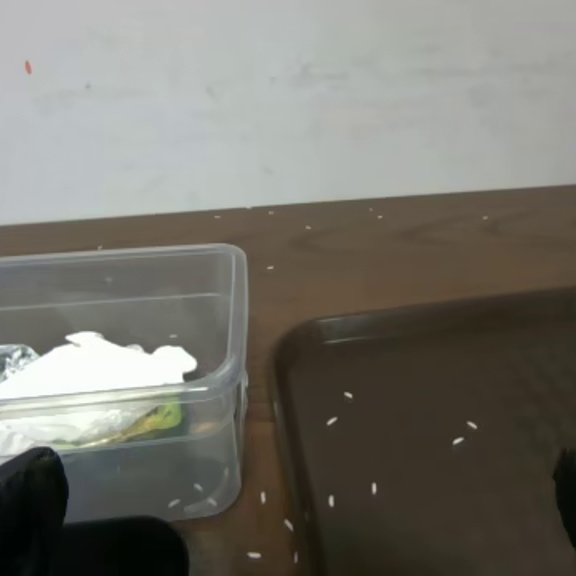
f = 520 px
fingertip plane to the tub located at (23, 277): 216 millimeters.
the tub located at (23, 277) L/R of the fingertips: Left.
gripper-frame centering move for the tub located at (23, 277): Left by 177 millimeters, down by 61 millimeters.
